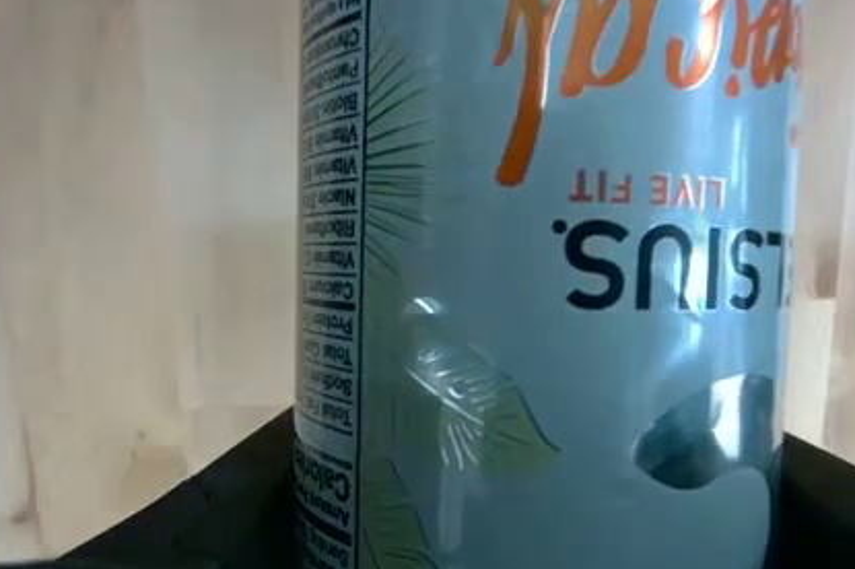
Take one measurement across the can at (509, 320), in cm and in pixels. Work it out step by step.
Real size: about 5.2 cm
Edges: (299, 317), (785, 324)
Apparent size = sqrt((785 - 299)^2 + (324 - 317)^2) = 486 px
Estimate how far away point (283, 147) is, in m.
0.192
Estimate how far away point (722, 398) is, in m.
0.065
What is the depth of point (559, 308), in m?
0.060
